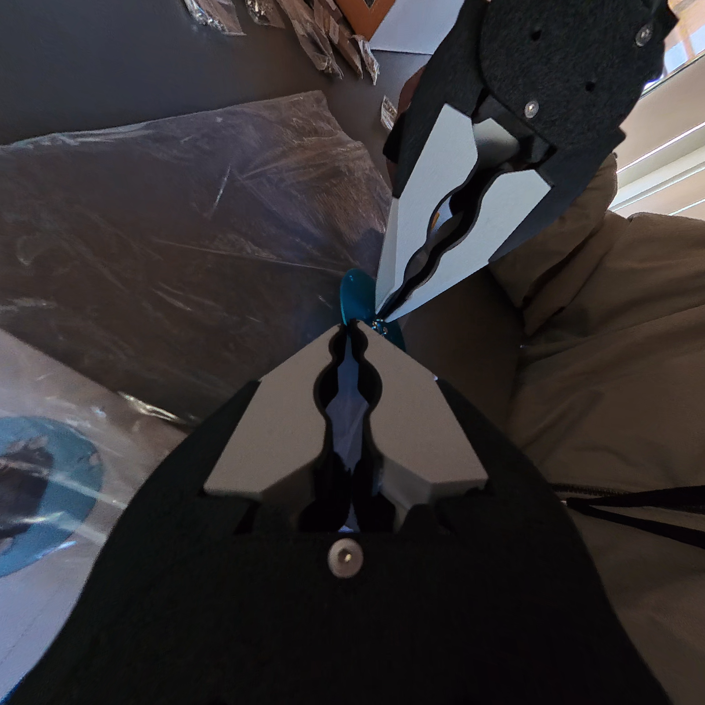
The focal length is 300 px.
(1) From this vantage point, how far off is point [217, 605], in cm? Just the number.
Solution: 4.4
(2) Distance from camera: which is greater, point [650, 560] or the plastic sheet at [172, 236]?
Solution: point [650, 560]
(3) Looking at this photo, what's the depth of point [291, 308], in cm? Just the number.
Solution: 16.1
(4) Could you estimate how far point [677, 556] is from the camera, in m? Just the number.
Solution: 0.194
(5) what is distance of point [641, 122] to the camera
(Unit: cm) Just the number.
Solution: 409.4
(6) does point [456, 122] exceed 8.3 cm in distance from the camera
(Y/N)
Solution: Y
